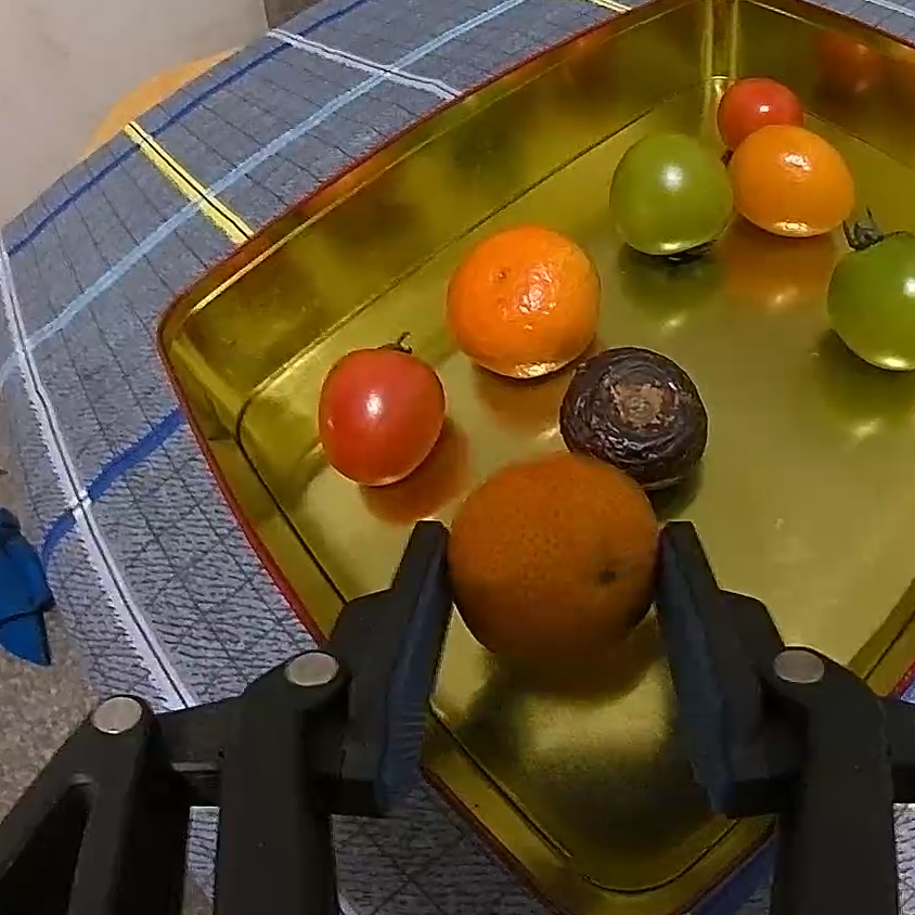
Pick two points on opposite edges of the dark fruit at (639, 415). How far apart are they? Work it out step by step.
Real span ≈ 3.5 cm
Opposite edges: (572, 378), (703, 450)
Span in the image = √((703 − 572)² + (450 − 378)²) = 149 px
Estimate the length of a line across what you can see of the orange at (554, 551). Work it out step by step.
Real span ≈ 3.6 cm
Opposite edges: (542, 456), (568, 659)
Span in the image = √((568 − 542)² + (659 − 456)²) = 205 px
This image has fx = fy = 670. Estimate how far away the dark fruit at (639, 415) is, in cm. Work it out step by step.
Distance = focal length × real span / span in the image = 670 × 3.5 / 149 = 15.7 cm
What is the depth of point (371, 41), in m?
0.332
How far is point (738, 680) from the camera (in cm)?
7.8
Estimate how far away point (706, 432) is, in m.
0.158
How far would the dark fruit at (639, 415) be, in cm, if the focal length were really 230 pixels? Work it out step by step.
Distance = focal length × real span / span in the image = 230 × 3.5 / 149 = 5.4 cm
